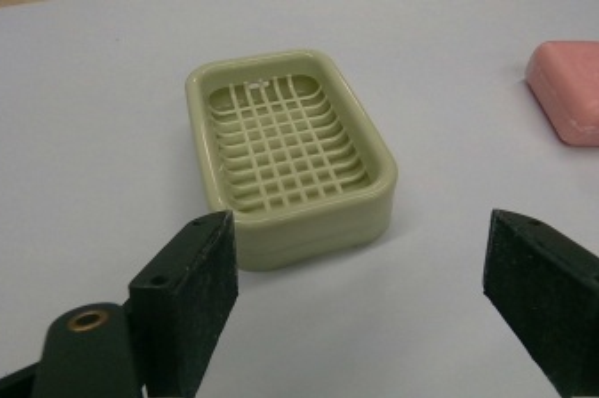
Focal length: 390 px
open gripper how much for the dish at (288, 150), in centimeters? 8.3 cm
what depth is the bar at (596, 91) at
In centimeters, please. 21.7 cm
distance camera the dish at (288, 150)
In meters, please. 0.197 m
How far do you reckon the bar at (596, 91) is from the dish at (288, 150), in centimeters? 17.8 cm
